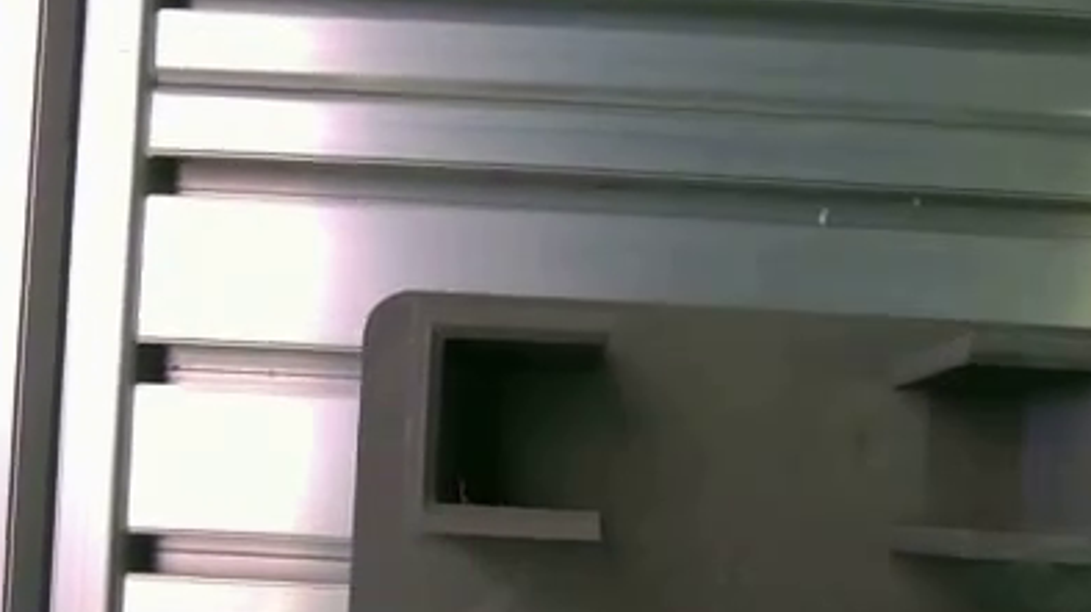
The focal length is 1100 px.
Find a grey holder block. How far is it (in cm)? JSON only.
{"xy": [1037, 425], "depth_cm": 21.6}
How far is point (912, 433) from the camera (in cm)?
22.2
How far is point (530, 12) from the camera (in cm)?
23.4
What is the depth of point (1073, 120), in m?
0.232
